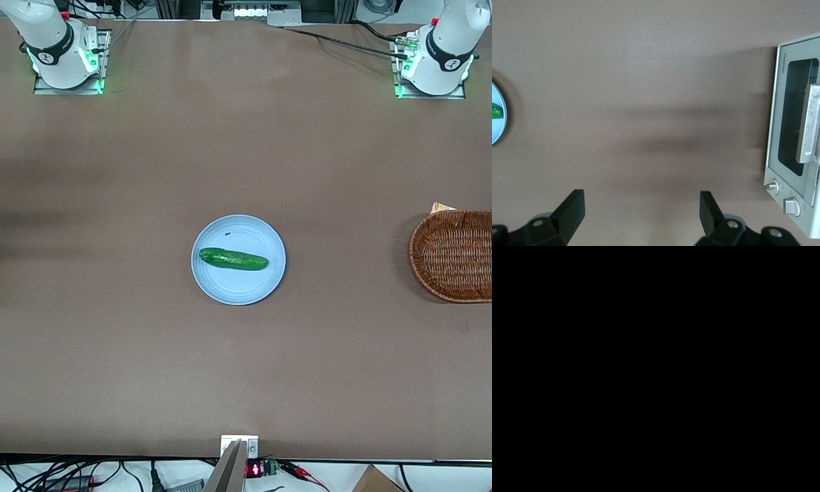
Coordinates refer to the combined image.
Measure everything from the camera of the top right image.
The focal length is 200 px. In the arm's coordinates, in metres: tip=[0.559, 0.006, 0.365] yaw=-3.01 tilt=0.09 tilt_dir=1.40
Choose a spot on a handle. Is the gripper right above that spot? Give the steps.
Handle: at (809, 123)
Spot straight below the gripper: (659, 112)
Gap right in the picture ~ 0.252 m
Gap up in the picture ~ 0.010 m (measured in the arm's xy plane; from this camera angle, the point appears below the landing spot)
Picture right, in the arm's axes = (cos(yaw), sin(yaw)) = (cos(-3.01), sin(-3.01)) = (-0.991, -0.131)
Picture up, in the arm's axes = (-sin(yaw), cos(yaw)) = (0.131, -0.991)
Move = gap right * picture right + gap up * picture up = 0.252 * (-0.991, -0.131) + 0.010 * (0.131, -0.991) = (-0.248, -0.043) m
Target = tip + move = (0.559, 0.006) + (-0.248, -0.043) = (0.311, -0.037) m
Distance to move = sqrt((-0.248)**2 + (-0.043)**2) = 0.252 m
Lined up (within 0.02 m)? 0.252 >= 0.02, so no
